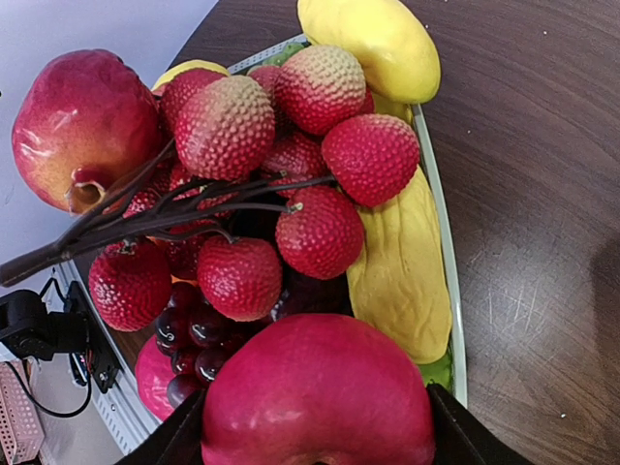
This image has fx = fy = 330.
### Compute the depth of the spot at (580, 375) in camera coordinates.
0.168 metres

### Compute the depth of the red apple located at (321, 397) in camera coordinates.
0.066 metres

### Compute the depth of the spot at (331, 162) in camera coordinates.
0.126 metres

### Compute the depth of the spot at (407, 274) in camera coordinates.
0.140 metres

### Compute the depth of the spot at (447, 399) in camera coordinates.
0.075 metres

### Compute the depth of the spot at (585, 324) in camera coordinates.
0.175 metres

